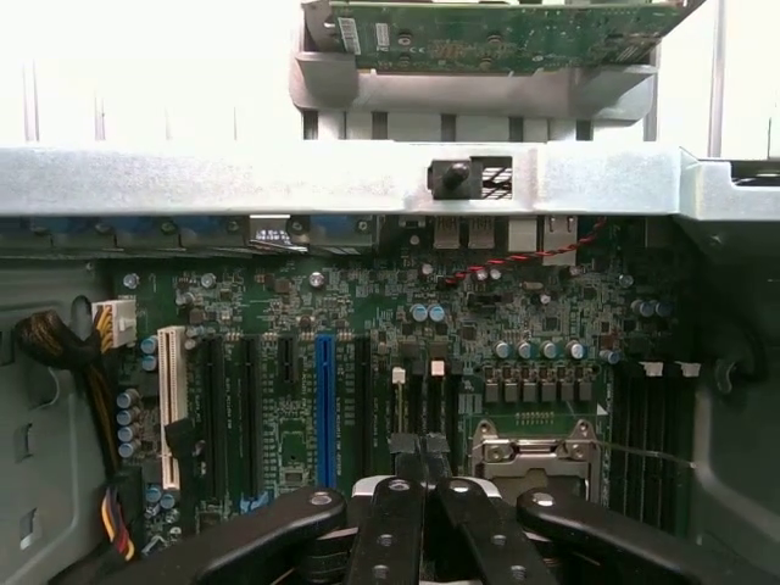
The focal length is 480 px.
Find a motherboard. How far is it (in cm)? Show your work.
Pixel: (299, 358)
Edges: (119, 405), (690, 344)
Size in pixels = √((690 - 119)² + (405 - 344)²) = 574 px
True size ≈ 31.8 cm
Distance = focal length · true size / size in pixels = 480 · 31.8 / 574 = 26.6 cm
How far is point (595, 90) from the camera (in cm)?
26.0
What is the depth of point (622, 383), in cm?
26.9
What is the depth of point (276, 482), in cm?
27.0
